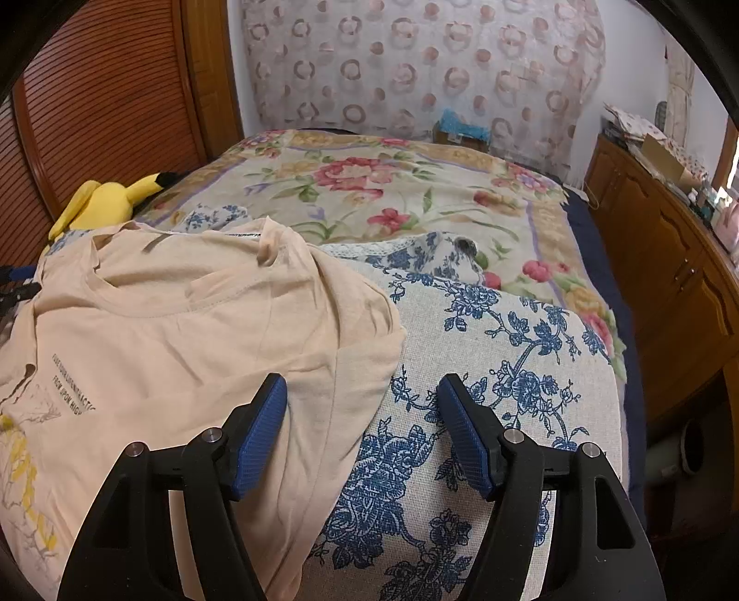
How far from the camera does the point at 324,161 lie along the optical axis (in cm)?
93.5

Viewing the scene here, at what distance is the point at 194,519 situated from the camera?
1.65 inches

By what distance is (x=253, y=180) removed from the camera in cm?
84.5

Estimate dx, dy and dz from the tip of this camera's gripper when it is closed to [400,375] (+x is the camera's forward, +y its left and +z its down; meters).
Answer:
(0.000, -0.017, -0.004)

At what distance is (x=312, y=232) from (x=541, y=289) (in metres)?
0.534

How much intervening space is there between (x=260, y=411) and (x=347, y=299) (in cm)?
7.1

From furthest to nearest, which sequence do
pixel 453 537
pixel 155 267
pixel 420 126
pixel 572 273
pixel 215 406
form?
pixel 420 126 > pixel 572 273 > pixel 155 267 > pixel 215 406 > pixel 453 537

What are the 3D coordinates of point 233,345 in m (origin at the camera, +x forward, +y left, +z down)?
(0.135, 0.066, 0.020)

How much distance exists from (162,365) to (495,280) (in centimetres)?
57.4

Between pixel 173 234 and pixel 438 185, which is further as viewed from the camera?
pixel 438 185

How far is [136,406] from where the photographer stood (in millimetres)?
110

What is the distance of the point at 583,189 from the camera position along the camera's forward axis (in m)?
1.363

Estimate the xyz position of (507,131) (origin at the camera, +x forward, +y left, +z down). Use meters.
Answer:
(1.322, -0.887, -1.066)

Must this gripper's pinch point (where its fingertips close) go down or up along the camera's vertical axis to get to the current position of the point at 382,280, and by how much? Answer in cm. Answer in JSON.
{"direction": "up", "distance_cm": 5.1}

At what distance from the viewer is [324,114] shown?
5.264 ft

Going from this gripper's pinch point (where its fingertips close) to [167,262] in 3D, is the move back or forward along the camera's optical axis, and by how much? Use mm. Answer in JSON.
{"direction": "forward", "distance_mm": 43}

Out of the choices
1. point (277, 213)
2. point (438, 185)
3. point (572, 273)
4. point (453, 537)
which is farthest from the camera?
point (438, 185)

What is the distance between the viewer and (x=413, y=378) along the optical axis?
0.128 metres

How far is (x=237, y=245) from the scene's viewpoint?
178 mm

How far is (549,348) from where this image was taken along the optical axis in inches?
5.22

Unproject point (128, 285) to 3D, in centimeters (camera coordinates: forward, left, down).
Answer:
(16.8, 18.3, -1.7)

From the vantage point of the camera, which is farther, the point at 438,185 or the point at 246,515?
the point at 438,185

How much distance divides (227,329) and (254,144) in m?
1.184

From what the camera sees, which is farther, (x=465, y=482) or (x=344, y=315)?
(x=344, y=315)

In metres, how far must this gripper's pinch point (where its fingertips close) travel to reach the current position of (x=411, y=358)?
0.026

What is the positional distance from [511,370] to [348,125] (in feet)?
6.430

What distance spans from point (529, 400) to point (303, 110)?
210.5 cm
